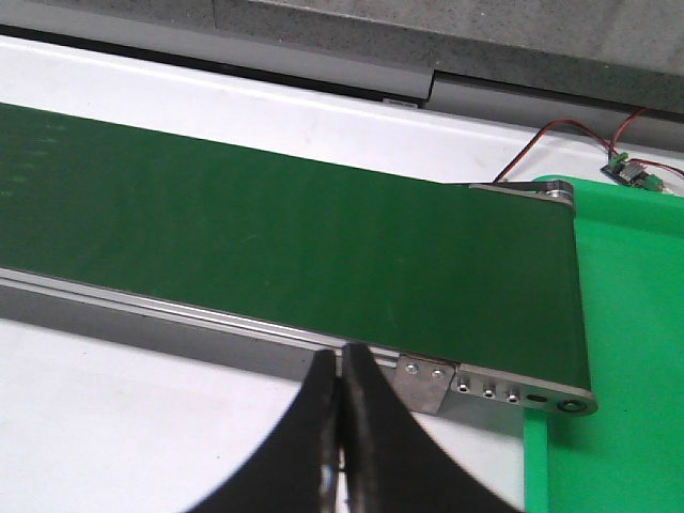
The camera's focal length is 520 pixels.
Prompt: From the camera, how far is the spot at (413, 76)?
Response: Looks like 555 millimeters.

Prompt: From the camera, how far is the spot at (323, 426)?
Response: Looks like 81 millimeters.

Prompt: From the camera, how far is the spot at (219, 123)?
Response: Looks like 537 millimeters.

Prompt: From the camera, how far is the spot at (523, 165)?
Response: Looks like 526 millimeters.

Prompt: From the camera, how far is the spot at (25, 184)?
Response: Looks like 370 millimeters.

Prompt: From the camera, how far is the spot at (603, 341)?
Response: Looks like 396 millimeters.

